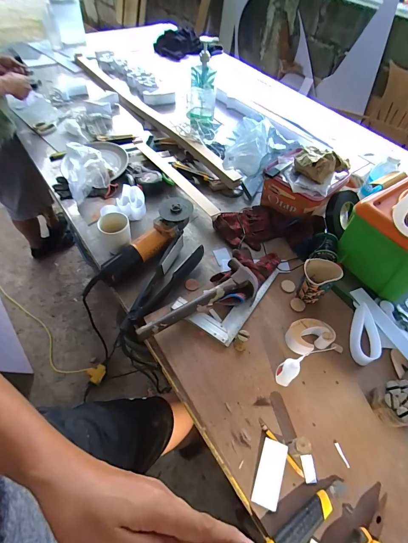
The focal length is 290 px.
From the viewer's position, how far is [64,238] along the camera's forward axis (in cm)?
165.5

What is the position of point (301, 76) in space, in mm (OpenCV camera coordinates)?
(700, -1405, 2081)

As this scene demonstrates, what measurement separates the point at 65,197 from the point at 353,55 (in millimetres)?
1941

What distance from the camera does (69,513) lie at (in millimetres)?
222

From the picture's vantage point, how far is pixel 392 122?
167.7 centimetres

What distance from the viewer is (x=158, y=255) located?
72.1 cm

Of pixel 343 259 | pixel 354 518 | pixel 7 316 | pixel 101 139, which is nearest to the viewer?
pixel 354 518

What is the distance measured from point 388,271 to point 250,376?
1.294ft

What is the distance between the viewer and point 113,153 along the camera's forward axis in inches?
36.81

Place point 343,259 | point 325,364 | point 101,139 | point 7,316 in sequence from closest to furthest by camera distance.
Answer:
point 325,364 < point 343,259 < point 101,139 < point 7,316

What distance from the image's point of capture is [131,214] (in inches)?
30.16

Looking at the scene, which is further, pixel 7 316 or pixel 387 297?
pixel 7 316

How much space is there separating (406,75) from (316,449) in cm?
192.7

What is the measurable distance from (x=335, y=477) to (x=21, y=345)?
1362 millimetres

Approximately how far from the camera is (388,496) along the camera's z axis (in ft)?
1.522

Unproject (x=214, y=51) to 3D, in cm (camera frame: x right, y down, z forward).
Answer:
(5.8, -123.6, 161.5)

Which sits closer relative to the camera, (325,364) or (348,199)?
(325,364)

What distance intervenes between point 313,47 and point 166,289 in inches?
87.14

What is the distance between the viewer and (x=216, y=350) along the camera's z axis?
0.595 metres

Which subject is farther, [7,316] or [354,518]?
[7,316]

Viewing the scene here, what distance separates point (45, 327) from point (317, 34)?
243.2 cm

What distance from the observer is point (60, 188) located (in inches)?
33.85

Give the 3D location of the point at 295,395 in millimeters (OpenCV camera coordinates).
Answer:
(175, 238, 552)
